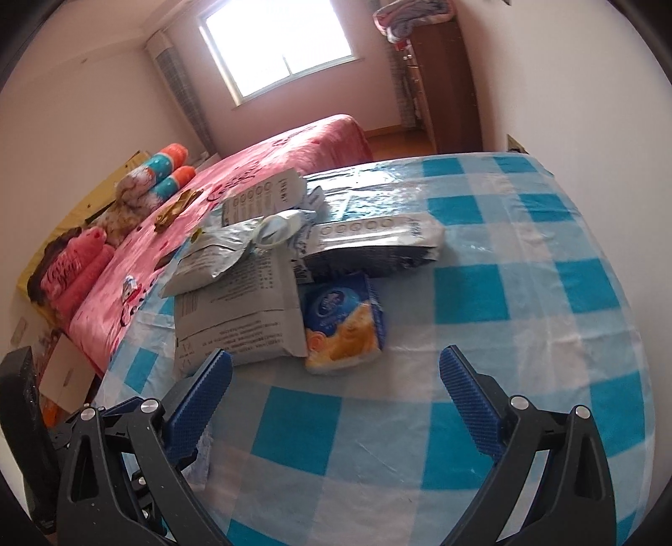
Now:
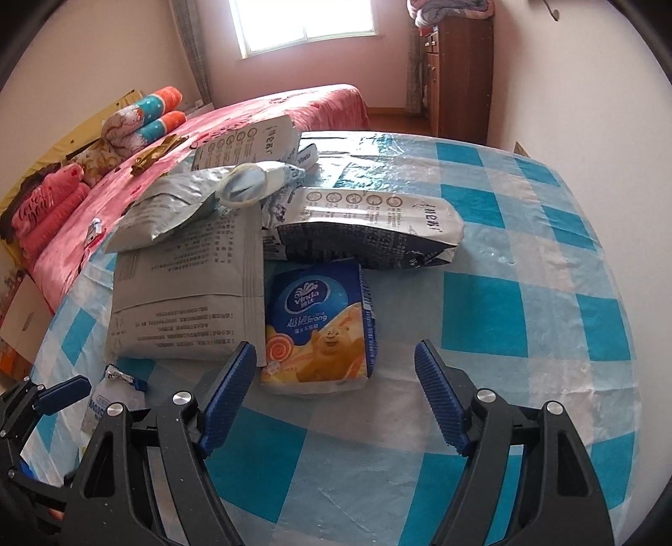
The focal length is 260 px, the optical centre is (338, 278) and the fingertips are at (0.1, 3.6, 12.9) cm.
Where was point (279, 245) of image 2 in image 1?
[306, 271]
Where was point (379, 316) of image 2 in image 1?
[386, 309]
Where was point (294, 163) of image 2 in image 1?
[306, 206]
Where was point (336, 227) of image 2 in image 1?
[345, 250]
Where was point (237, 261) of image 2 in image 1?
[277, 286]
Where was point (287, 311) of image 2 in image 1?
[318, 316]
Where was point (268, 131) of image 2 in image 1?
[280, 183]
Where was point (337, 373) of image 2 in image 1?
[358, 349]
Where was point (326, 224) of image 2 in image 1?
[338, 250]
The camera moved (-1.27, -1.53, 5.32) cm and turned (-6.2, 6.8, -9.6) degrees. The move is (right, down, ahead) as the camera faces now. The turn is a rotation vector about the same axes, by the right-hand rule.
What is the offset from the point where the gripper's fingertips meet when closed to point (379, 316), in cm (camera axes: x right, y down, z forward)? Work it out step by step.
In image 1: (386, 309)
Lens distortion: small
Corrected for the turn = (386, 309) rotated by (6.2, -6.8, 9.6) degrees = (351, 285)
Disparity in y = 285 - 316 = -31 px
Pixels from centre = 285 - 278 = 7 px
Depth = (focal length · move down - pixels from centre · move ahead) / disparity = (260 · (-1.53) - 7 · 5.32) / (-31) = (-397.8 - 37.24) / (-31) = -435.04 / (-31) = 14.0 cm
Right of the camera = (x - centre x) · depth / focal length = (379 - 338) · 14.0 / 260 = 2.2 cm
Down from the camera = (y - centre y) · depth / focal length = (316 - 278) · 14.0 / 260 = 2.0 cm
From the fingertips = (right, down, depth) - fingertips = (2.2, 2.0, 14.0) - (0.1, 3.6, 12.9) = (2.1, -1.6, 1.1) cm
Would closing now pinch that exact spot? maybe
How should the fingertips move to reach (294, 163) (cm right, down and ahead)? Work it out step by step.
In image 1: (306, 206)
Lens distortion: small
Corrected for the turn = (306, 206) rotated by (6.2, -6.8, 9.6) degrees = (288, 166)
Disparity in x = 288 - 294 = -6 px, too small to triangulate
Depth by eye ≈ 21.7 cm
Right of the camera ≈ -4.0 cm
Down from the camera ≈ -10.4 cm
From the fingertips = (right, down, depth) - fingertips = (-4.0, -10.4, 21.7) - (0.1, 3.6, 12.9) = (-4.1, -14.0, 8.8) cm
Would closing now pinch that exact spot? no
